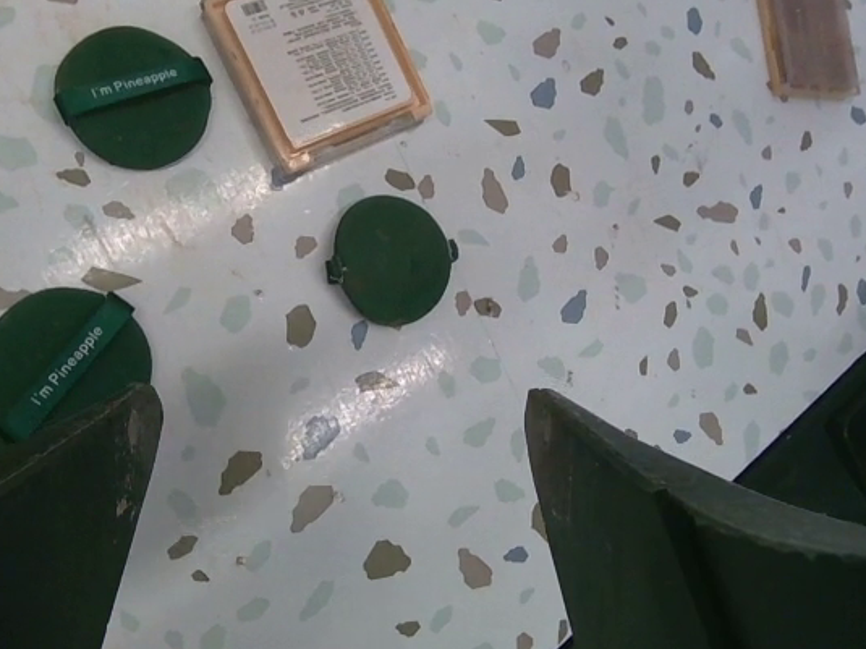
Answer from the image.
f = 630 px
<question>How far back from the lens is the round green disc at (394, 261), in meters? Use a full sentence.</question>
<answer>The round green disc at (394, 261) has a depth from the camera of 0.254m.</answer>
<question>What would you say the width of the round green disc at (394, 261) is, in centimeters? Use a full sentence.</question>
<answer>The width across the round green disc at (394, 261) works out to 5.4cm.</answer>
